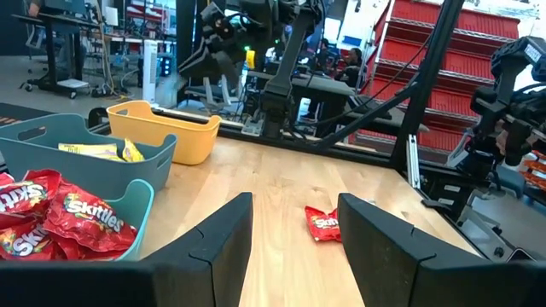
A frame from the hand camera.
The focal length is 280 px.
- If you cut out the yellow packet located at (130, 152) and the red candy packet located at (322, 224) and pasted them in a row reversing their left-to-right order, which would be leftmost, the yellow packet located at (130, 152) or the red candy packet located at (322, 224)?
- The red candy packet.
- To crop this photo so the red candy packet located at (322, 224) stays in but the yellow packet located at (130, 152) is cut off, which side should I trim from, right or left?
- Left.
